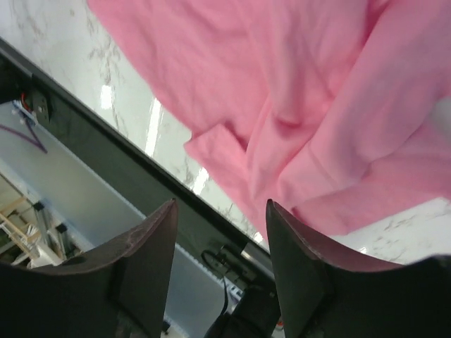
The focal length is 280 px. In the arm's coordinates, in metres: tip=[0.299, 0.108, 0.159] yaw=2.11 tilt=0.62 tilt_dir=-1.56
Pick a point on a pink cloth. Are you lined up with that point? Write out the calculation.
Pink cloth: at (304, 98)
Where the gripper would land, going straight down: (292, 132)
Offset right in the picture: about 0.004 m
Offset up in the picture: about 0.028 m
Picture right, in the arm's axes = (cos(yaw), sin(yaw)) = (cos(2.11), sin(2.11)) = (-0.513, 0.858)
Picture up, in the arm's axes = (-sin(yaw), cos(yaw)) = (-0.858, -0.513)
Move = offset right * picture right + offset up * picture up = 0.004 * (-0.513, 0.858) + 0.028 * (-0.858, -0.513) = (-0.026, -0.011) m
Goal = tip + move = (0.299, 0.108) + (-0.026, -0.011) = (0.273, 0.097) m
Length of the move = sqrt((-0.026)^2 + (-0.011)^2) = 0.028 m
Lined up (within 0.02 m)? 0.028 >= 0.02, so no
